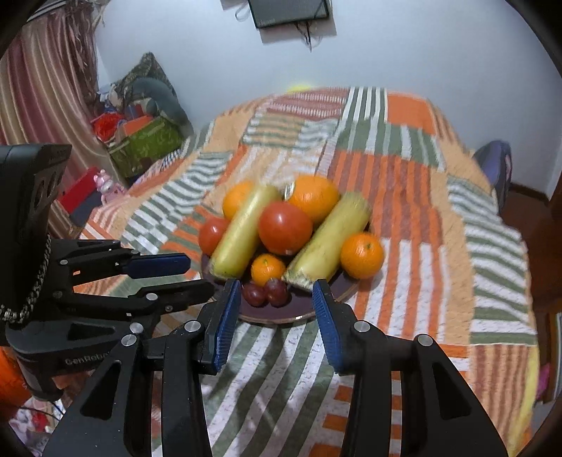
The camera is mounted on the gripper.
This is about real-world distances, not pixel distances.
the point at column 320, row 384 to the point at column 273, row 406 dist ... 4.0 cm
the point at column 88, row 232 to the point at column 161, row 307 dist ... 37.9 cm
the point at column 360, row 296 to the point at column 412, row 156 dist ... 26.4 cm
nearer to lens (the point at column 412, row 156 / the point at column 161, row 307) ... The point at column 161, row 307
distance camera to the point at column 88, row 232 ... 31.1 cm
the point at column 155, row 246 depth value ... 30.2 cm
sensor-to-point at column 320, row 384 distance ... 13.1 cm
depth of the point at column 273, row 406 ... 12.2 cm
